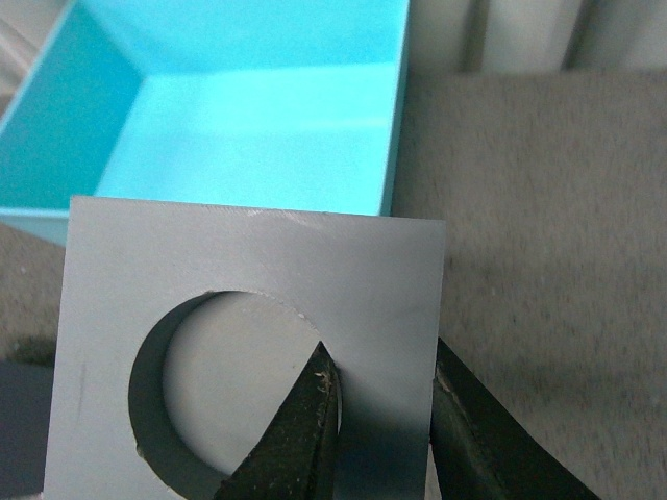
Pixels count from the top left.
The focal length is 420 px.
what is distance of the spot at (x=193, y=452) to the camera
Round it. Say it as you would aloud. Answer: Ten centimetres.
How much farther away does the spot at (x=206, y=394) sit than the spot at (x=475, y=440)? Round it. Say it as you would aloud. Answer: Four centimetres.
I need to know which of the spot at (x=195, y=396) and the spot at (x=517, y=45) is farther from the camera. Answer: The spot at (x=517, y=45).
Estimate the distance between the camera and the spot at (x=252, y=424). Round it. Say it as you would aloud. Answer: Ten centimetres.
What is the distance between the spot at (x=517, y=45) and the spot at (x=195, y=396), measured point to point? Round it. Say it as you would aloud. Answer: Thirty-eight centimetres.
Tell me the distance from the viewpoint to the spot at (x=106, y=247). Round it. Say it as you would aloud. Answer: Ten centimetres.
